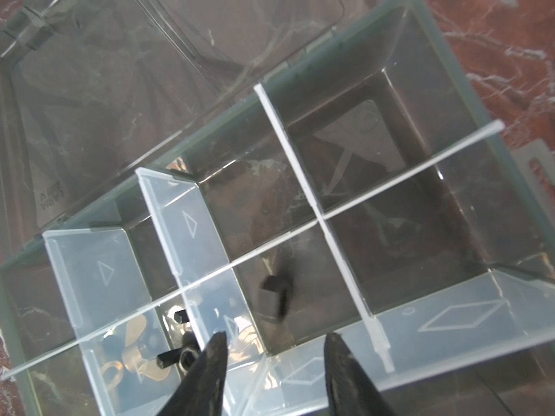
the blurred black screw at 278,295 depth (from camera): 14.5 centimetres
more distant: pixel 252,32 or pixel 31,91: pixel 31,91
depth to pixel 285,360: 14.3 centimetres
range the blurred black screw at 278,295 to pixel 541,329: 11.0 centimetres
